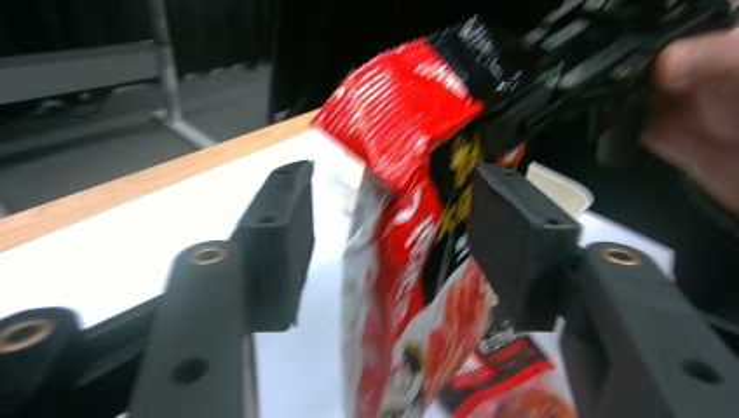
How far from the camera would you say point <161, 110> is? 186.8 cm
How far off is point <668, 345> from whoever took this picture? 5.2 cm
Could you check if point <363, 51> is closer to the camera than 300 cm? Yep
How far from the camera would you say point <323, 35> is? 139.5 cm
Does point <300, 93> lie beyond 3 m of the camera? Nope
